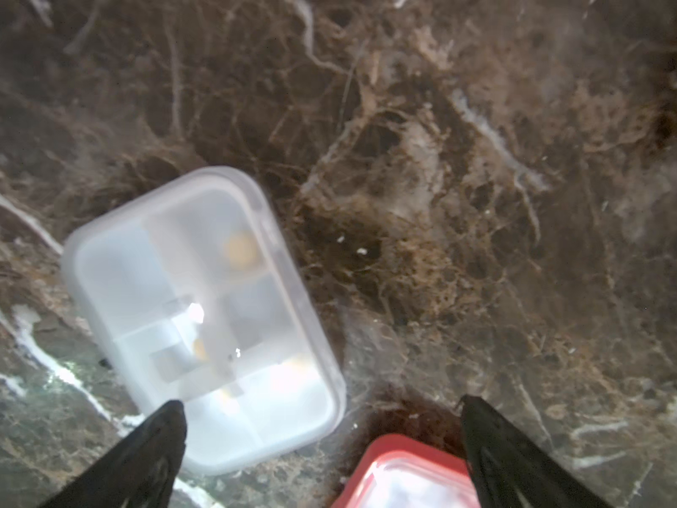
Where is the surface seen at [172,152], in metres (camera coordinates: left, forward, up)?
(0.059, 0.097, 0.034)

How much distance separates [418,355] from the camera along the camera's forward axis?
0.121 meters

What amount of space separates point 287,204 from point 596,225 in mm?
115

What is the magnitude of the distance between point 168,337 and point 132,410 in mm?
42

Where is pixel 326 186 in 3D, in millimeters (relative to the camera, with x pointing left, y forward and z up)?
(5, 103, 23)

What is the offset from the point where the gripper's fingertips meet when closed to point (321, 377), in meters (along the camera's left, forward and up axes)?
(0.003, 0.022, 0.003)

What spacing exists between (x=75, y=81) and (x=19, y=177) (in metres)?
0.040

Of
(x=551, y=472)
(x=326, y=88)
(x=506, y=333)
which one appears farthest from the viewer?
(x=506, y=333)

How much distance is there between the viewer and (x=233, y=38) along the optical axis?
0.090 m

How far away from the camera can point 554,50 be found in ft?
0.315

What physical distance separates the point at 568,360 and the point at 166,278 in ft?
0.544

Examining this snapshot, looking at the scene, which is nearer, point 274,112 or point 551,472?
point 551,472

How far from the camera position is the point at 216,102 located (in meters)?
0.094

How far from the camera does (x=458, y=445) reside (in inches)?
5.23

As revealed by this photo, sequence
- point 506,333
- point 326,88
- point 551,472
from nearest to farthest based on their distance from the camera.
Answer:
point 551,472
point 326,88
point 506,333

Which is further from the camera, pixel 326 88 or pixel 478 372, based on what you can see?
pixel 478 372

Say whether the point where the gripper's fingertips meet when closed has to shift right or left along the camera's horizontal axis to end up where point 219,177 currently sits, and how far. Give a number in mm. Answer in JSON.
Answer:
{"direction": "left", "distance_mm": 38}

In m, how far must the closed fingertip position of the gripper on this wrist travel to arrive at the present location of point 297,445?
0.040

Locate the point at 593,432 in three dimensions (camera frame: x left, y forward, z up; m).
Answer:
(-0.113, 0.134, -0.074)

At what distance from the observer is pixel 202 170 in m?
0.099

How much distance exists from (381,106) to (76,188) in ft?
0.370

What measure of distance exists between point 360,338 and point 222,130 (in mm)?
90

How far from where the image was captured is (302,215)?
105 mm

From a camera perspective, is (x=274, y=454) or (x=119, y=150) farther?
(x=274, y=454)

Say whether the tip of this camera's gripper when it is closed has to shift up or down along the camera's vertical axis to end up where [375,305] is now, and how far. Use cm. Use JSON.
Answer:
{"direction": "up", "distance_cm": 3.1}

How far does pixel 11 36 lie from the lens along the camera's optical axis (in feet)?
0.282

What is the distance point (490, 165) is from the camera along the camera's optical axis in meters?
0.104
